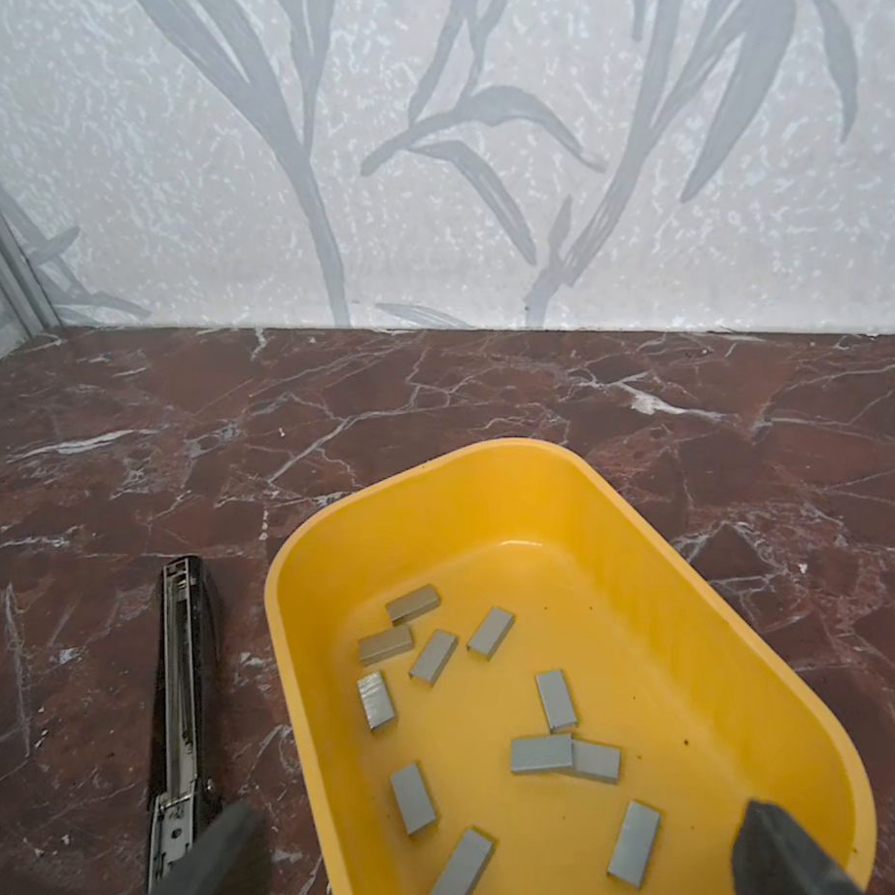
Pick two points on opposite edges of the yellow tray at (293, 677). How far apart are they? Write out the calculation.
True size ≈ 17.3 cm
Opposite edges: (312, 810), (806, 686)
Size in the image = √((806 - 312)² + (810 - 686)²) = 509 px
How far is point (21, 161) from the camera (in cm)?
67.3
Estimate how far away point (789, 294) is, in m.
0.549
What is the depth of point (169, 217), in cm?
66.8
